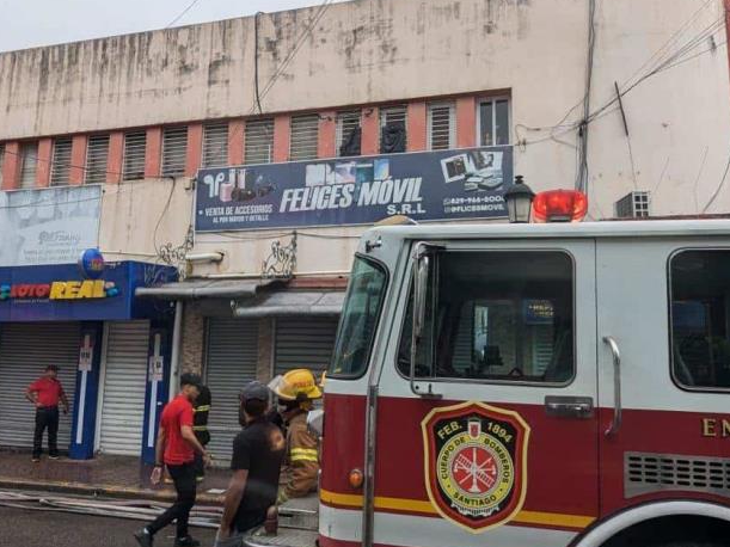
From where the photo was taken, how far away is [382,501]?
3253 millimetres

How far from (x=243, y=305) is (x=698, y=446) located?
8.18m

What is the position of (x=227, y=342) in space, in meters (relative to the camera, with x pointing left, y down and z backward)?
(2.46, 1.24, -11.68)

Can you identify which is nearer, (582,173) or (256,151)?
(582,173)

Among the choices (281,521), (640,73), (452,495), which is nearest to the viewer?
(452,495)

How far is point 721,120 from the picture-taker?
388 inches

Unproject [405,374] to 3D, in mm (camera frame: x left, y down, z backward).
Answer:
(-210, 519, -3295)

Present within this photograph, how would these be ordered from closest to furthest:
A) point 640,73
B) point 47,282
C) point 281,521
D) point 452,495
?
1. point 452,495
2. point 281,521
3. point 640,73
4. point 47,282

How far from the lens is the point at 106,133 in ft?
42.5

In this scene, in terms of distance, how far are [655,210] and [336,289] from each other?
5.04 m

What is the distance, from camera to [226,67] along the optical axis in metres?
12.1

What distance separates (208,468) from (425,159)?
6348mm

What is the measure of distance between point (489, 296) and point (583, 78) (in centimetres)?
799

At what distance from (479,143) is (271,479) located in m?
7.55

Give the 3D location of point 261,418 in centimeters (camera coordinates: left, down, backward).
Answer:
(71, 100, -445)

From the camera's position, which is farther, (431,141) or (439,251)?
(431,141)

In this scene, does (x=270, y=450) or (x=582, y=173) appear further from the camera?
(x=582, y=173)

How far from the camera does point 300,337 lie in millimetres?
11122

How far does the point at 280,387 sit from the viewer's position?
196 inches

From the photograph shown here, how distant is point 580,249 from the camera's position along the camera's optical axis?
128 inches

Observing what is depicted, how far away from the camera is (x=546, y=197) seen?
13.6 feet

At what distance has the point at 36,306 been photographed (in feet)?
38.3

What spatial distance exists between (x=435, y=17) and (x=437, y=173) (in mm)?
2760
